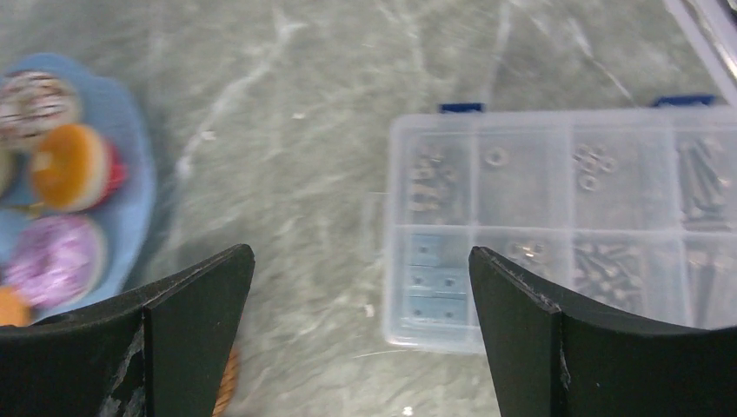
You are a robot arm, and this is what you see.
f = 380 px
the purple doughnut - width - 65 millimeters
